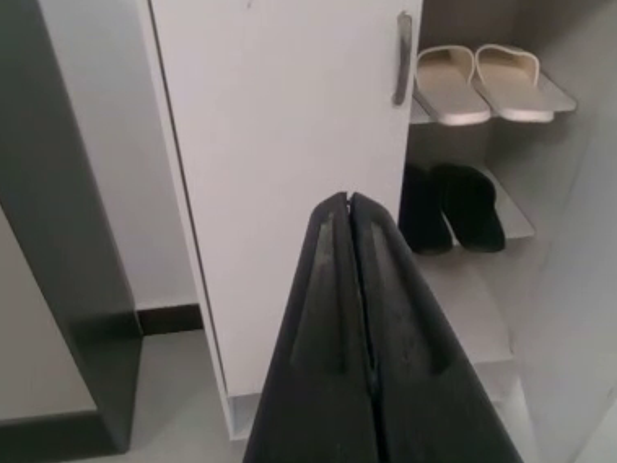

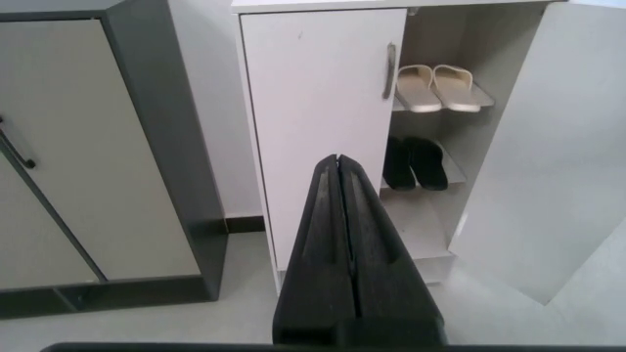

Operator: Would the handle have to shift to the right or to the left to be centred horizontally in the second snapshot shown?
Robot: right
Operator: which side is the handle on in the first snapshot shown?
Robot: right
